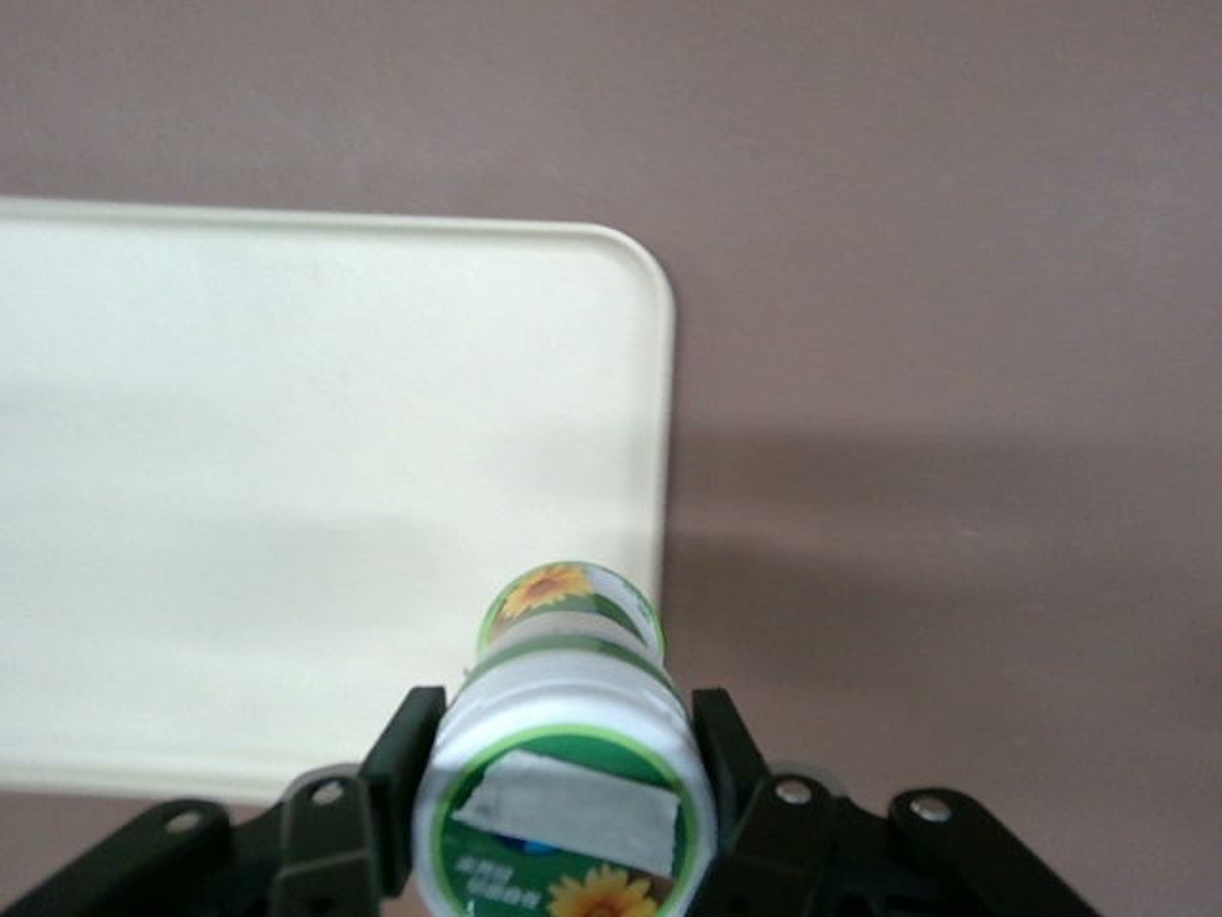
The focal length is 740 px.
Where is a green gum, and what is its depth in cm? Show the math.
Location: (564, 753)
Endpoints: (436, 739), (694, 739)
Size in the image = 694 - 436 = 258 px
Real size ≈ 4.5 cm
Depth = focal length * real size / size in the image = 740 * 4.5 / 258 = 12.9 cm
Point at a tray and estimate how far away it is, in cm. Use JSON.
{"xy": [289, 497], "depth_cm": 32.6}
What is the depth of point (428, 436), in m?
0.32
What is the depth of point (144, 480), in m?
0.33
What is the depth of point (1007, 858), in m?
0.09
